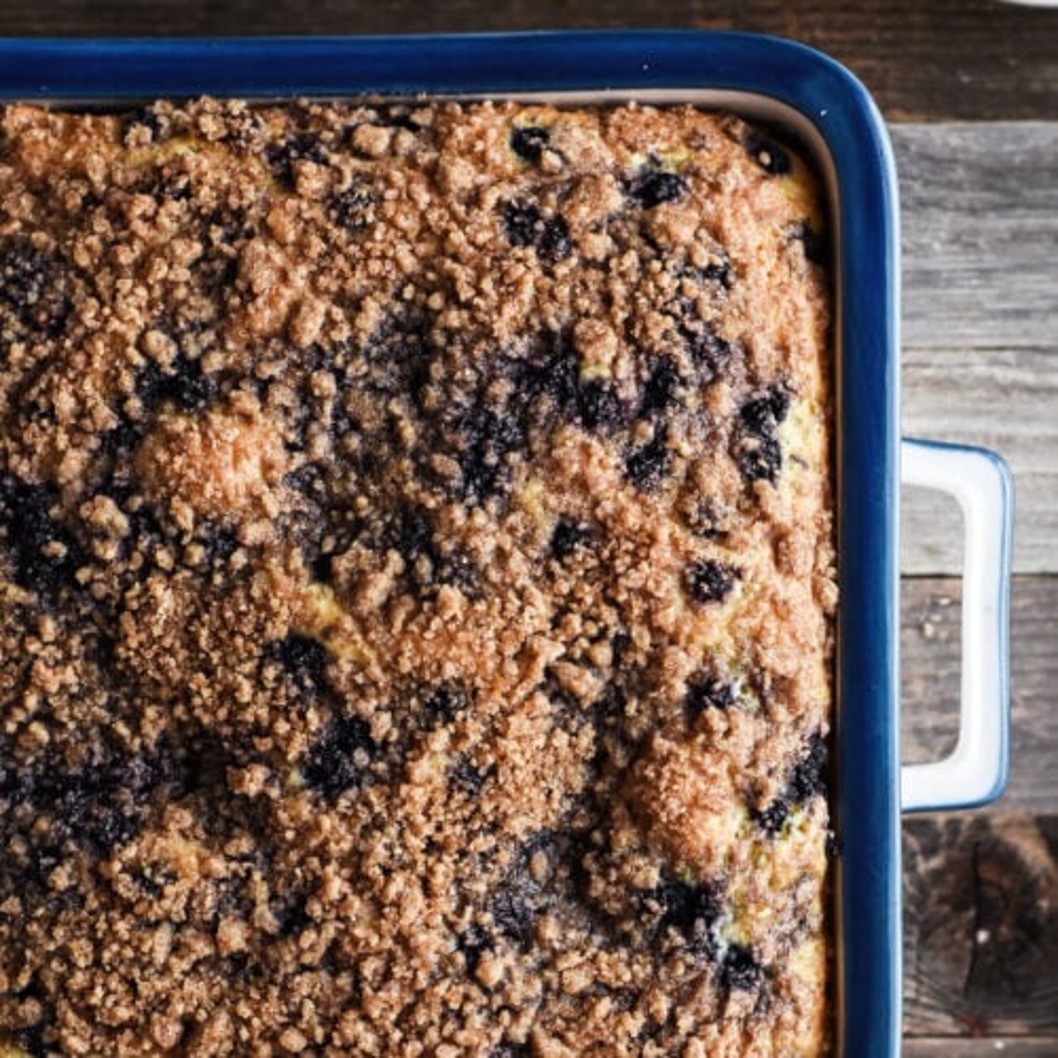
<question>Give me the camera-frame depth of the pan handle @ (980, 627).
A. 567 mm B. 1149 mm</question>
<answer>A.</answer>
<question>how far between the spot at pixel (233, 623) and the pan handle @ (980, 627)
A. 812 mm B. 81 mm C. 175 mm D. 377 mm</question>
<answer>C.</answer>
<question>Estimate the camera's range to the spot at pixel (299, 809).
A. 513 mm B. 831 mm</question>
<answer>A.</answer>
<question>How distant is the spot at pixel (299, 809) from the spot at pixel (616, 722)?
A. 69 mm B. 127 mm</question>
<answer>A.</answer>
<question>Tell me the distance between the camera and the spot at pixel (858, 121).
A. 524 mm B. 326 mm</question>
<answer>A.</answer>
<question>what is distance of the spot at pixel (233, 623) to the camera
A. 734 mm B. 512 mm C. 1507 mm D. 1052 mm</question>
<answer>B.</answer>
